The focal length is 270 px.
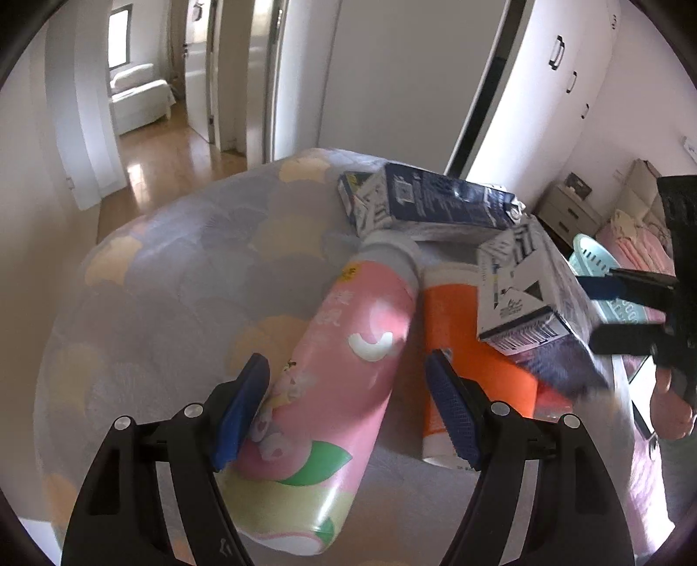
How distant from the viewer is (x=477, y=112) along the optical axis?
0.45 metres

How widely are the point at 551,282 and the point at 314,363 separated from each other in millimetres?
100

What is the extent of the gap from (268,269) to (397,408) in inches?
4.71

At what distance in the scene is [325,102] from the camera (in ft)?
2.62

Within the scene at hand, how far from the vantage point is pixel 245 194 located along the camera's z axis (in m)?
0.21

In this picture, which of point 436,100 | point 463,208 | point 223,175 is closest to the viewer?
point 463,208

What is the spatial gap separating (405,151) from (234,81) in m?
1.58

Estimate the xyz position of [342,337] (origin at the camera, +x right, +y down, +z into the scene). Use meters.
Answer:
(-0.003, 0.020, 0.105)

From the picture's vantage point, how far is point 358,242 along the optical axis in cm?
20.5

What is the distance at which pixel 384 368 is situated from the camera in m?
0.11

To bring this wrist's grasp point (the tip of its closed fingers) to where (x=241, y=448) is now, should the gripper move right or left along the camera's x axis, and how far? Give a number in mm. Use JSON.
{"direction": "left", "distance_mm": 37}

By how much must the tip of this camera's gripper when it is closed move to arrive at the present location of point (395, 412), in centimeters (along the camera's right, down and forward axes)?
(2.6, 3.5, 0.6)

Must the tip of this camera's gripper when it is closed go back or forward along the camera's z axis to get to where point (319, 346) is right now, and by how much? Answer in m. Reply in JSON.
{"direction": "back", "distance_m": 0.028}

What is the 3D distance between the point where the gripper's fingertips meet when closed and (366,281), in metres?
0.04

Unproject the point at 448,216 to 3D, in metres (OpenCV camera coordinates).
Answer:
(0.064, -0.046, 0.161)

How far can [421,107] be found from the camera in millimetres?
543

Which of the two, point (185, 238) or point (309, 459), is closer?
point (309, 459)

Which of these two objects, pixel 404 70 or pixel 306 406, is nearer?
pixel 306 406

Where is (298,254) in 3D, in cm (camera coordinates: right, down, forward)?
(-3.6, -2.3, 18.7)

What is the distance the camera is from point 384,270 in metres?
0.13

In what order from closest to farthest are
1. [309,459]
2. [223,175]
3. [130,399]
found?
[309,459] < [130,399] < [223,175]

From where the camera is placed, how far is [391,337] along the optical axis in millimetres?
115

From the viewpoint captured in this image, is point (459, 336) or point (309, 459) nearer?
point (309, 459)

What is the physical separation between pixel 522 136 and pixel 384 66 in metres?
0.50

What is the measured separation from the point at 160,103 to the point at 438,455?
3.75 meters

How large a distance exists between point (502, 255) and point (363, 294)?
0.08 metres

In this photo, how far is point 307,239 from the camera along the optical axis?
0.20 meters
